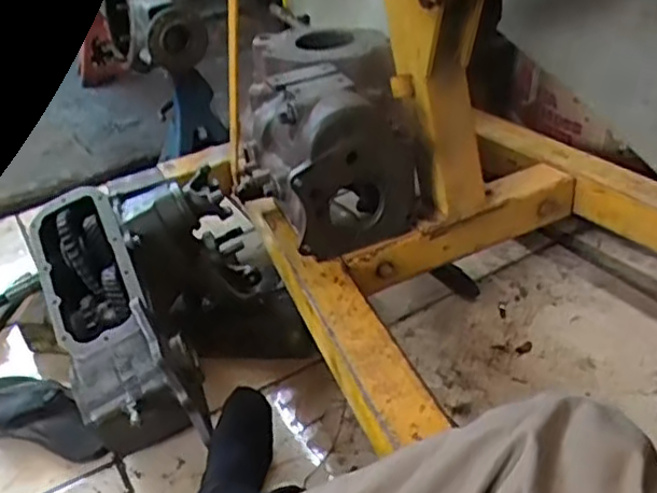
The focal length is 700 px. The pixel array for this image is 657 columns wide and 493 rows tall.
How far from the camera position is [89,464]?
2.978 feet

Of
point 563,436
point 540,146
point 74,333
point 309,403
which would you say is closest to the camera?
point 563,436

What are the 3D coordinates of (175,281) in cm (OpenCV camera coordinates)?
(-22.2, 5.1, 101.6)

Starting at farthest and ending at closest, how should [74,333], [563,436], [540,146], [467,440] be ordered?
[540,146] → [74,333] → [467,440] → [563,436]

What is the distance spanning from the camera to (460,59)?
37.34 inches

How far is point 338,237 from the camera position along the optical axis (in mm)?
945

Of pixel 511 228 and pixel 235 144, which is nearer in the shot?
pixel 511 228

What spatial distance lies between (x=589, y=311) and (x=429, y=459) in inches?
22.72

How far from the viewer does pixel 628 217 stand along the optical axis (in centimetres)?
98.9

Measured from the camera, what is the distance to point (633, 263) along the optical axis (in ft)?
3.540

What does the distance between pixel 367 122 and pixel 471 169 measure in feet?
0.653

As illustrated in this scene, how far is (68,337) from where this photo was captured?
880mm

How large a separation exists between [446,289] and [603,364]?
26.4 cm

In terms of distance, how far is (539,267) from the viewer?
1.124 metres

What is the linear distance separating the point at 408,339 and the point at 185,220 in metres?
0.372

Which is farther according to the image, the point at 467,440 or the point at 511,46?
the point at 511,46

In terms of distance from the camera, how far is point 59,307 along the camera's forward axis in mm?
893

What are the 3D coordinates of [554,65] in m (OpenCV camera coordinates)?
(0.346, -0.278, 1.076)

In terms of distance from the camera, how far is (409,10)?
862 mm

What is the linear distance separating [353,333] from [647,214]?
437mm

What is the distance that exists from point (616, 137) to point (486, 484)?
72.5 cm

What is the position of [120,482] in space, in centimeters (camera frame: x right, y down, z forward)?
(-26.4, 30.0, 88.9)
